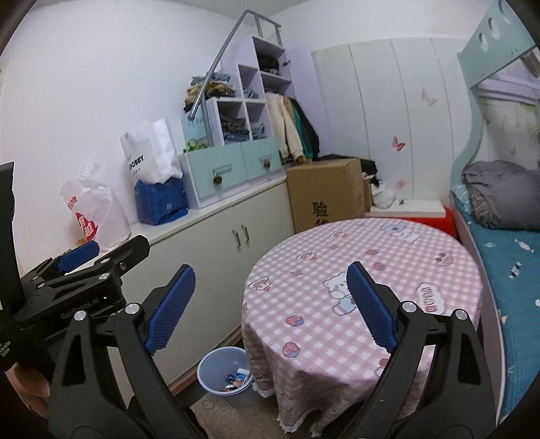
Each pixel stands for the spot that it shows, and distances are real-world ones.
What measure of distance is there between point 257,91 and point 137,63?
0.923 metres

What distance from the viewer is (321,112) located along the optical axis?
170.7cm

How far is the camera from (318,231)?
0.668m

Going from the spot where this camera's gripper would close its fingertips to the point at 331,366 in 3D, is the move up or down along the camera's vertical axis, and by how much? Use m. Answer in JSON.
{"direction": "down", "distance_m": 0.187}

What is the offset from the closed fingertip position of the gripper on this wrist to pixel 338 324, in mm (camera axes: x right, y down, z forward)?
(112, 159, 168)

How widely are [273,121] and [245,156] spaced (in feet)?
1.391

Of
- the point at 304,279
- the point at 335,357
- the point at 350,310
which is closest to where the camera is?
the point at 335,357

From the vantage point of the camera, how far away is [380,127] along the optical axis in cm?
151.5

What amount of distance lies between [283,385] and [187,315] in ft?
2.345

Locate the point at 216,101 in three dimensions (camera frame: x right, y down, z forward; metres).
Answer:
(-0.317, -0.615, 1.059)

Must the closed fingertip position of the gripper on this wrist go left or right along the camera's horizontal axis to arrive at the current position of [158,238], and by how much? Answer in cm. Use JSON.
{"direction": "left", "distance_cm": 44.4}

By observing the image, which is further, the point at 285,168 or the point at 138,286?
the point at 285,168

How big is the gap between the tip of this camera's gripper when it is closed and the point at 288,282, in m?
0.346

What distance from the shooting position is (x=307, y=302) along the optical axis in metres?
0.369

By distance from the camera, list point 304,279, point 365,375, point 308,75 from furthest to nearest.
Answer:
point 308,75, point 304,279, point 365,375

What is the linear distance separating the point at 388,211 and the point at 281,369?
4.890 ft

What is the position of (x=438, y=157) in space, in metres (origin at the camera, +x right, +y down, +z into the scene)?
(1.399, -0.419, 1.288)

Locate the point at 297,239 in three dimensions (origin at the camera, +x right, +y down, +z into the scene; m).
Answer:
(0.081, 0.100, 0.645)

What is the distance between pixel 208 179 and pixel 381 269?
0.903 m

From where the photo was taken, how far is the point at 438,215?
46.18 inches

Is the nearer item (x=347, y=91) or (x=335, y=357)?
(x=335, y=357)

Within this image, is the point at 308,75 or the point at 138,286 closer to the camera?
the point at 138,286

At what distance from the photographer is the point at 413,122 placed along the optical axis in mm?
1322

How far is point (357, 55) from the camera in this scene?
1.361 metres

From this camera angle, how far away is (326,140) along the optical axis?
1779mm

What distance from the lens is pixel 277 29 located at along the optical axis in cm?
155.2

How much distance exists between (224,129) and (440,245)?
1.163 m
